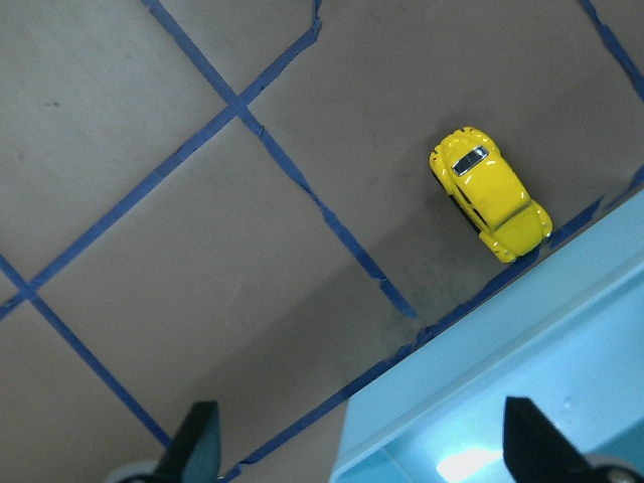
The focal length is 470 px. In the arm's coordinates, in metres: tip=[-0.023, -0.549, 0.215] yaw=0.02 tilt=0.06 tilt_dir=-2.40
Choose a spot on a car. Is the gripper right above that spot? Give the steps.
Car: pixel (468, 165)
Where the gripper would land: (352, 277)
Gap right in the image ~ 0.082 m
Gap up in the image ~ 0.087 m
Image right, in the arm's axes = (cos(yaw), sin(yaw)) = (cos(0.02), sin(0.02)) = (1.000, 0.020)
Image up, in the arm's axes = (-sin(yaw), cos(yaw)) = (-0.020, 1.000)
Move = gap right * image right + gap up * image up = 0.082 * (1.000, 0.020) + 0.087 * (-0.020, 1.000) = (0.080, 0.089) m
New position = tip + move = (-0.023, -0.549) + (0.080, 0.089) = (0.057, -0.460) m
Length of the move = sqrt(0.080**2 + 0.089**2) = 0.120 m
Lined up (within 0.02 m)? 0.120 >= 0.02, so no
